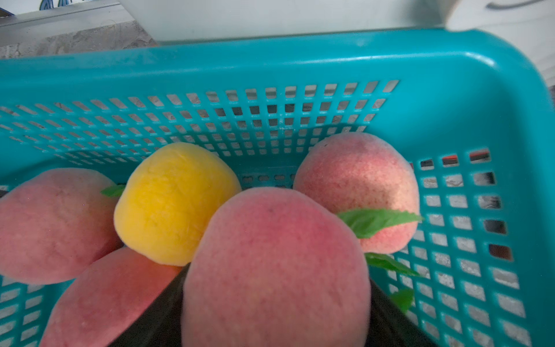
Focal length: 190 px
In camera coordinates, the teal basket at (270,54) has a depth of 8.5 cm.
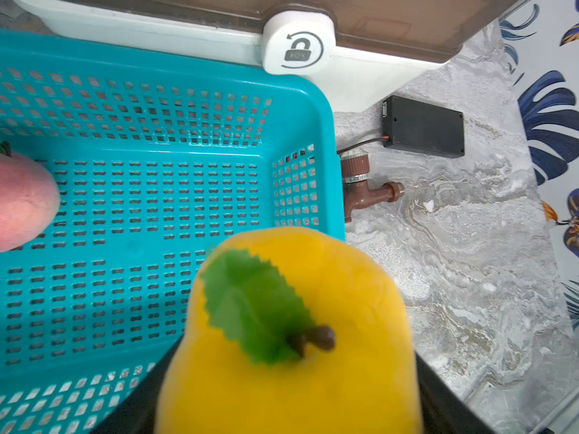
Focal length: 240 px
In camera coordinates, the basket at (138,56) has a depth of 16.0 cm.
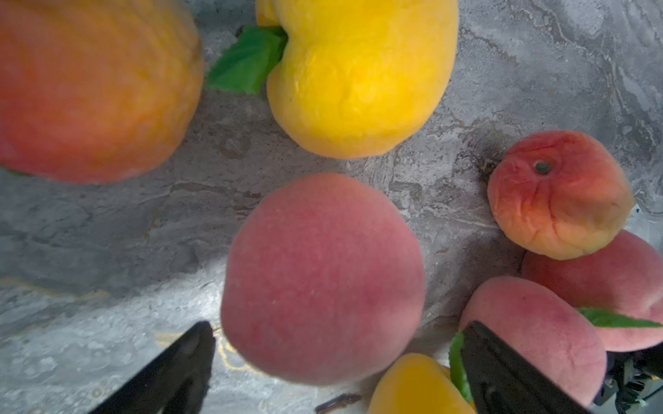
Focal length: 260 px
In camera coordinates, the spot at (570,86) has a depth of 20.0 cm.
